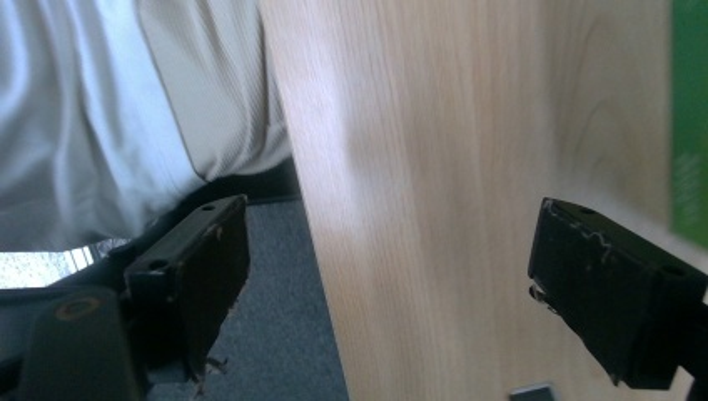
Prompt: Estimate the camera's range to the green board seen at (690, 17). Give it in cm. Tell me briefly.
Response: The camera is 12.3 centimetres from the green board seen at (690, 17).

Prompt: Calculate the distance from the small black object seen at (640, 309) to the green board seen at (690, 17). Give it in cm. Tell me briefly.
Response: They're about 11.2 centimetres apart.

